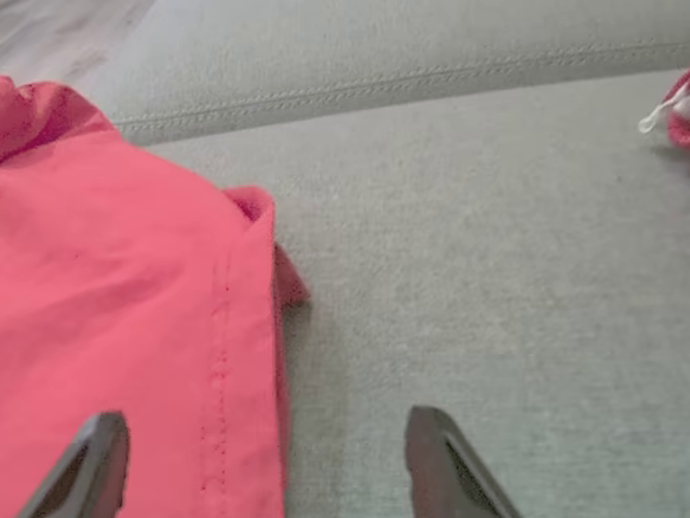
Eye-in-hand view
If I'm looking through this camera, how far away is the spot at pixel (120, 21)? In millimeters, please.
2283 millimeters.

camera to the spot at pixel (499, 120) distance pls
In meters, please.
0.352 meters.

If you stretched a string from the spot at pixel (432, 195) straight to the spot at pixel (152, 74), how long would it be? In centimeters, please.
35.4 centimeters.

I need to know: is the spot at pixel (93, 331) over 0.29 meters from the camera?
No.

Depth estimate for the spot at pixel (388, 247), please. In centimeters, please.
26.3 centimeters.

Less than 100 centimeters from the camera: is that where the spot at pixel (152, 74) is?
Yes.

